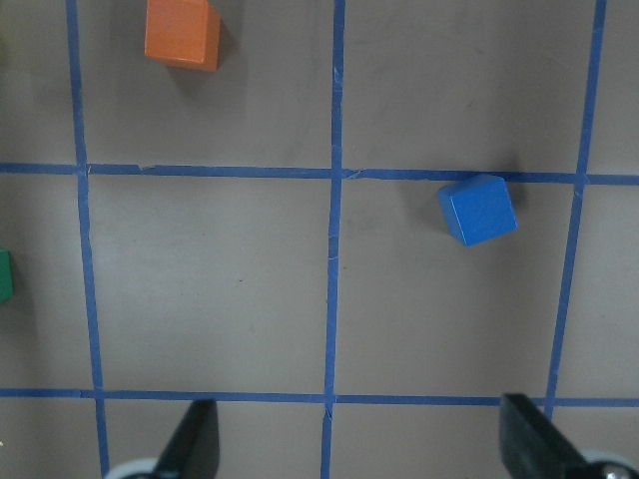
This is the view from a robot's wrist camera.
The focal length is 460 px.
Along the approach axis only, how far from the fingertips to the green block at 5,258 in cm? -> 30.0
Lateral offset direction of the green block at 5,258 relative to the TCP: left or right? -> left
